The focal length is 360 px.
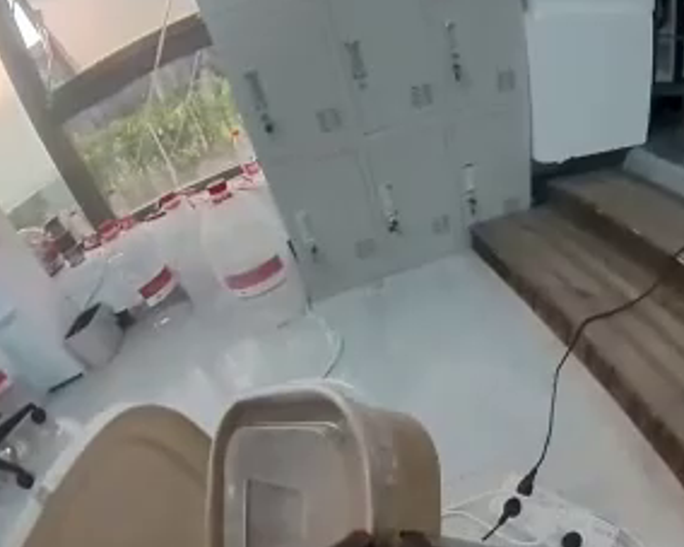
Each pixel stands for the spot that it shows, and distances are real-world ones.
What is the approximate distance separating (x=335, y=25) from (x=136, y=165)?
1.165 meters

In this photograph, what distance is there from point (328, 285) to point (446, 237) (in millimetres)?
477

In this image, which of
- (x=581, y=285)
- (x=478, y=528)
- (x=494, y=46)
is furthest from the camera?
(x=494, y=46)

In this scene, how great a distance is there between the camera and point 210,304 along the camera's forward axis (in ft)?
5.183

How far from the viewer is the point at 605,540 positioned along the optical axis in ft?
1.380

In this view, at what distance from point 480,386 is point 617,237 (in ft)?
2.188

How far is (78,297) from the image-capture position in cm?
161.5

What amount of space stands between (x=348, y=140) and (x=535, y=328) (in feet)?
2.609

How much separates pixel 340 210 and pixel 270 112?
0.376 metres

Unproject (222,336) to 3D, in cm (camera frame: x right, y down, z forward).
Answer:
(-46.5, 23.0, 138.4)

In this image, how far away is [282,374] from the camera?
43.17 inches

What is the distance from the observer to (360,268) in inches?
53.27

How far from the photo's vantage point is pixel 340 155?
1.156 metres

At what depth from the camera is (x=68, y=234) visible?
1578 millimetres

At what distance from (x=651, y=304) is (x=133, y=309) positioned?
2.034 metres

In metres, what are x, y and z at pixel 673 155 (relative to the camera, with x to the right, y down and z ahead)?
(1.209, -0.517, 1.060)

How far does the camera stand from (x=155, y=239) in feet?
4.676

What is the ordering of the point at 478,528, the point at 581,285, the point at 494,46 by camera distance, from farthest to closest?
the point at 494,46, the point at 581,285, the point at 478,528

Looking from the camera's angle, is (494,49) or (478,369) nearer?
(478,369)

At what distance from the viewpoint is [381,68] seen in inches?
41.25

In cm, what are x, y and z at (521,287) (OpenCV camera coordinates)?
(54.7, 2.9, 104.0)

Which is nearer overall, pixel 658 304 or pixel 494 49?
pixel 658 304
